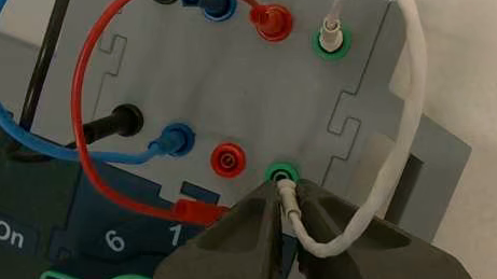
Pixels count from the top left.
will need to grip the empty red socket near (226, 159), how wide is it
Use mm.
14 mm.
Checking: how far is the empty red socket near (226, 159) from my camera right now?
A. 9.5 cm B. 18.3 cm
B. 18.3 cm
